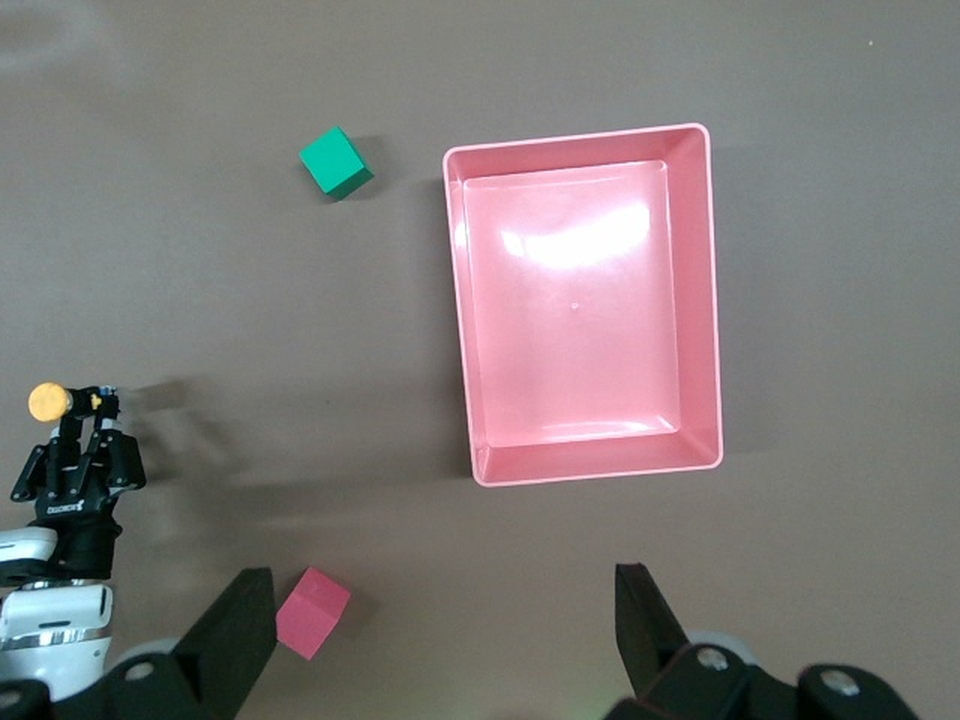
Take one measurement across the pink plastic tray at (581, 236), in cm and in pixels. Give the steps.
Actual size ≈ 32.5 cm
Edge pixels: (574, 137), (607, 474)
Size in pixels = √((607 - 574)² + (474 - 137)²) = 339 px
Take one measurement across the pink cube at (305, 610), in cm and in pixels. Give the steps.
Actual size ≈ 5.8 cm
Edge pixels: (288, 599), (332, 628)
Size in pixels = √((332 - 288)² + (628 - 599)²) = 53 px
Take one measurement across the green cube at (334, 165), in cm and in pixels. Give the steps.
Actual size ≈ 5.2 cm
Edge pixels: (315, 179), (356, 150)
Size in pixels = √((356 - 315)² + (179 - 150)²) = 50 px
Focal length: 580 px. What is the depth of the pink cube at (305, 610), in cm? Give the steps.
Depth = focal length × actual size / size in pixels = 580 × 5.8 / 53 = 63.5 cm
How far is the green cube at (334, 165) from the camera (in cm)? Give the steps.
Depth = focal length × actual size / size in pixels = 580 × 5.2 / 50 = 60.3 cm
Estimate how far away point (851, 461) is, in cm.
65.0
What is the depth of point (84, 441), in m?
0.613
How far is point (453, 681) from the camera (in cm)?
70.4
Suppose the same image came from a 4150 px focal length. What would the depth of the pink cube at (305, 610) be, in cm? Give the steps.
Depth = focal length × actual size / size in pixels = 4150 × 5.8 / 53 = 454.2 cm
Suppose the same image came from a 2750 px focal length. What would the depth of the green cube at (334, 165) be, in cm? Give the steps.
Depth = focal length × actual size / size in pixels = 2750 × 5.2 / 50 = 286.0 cm
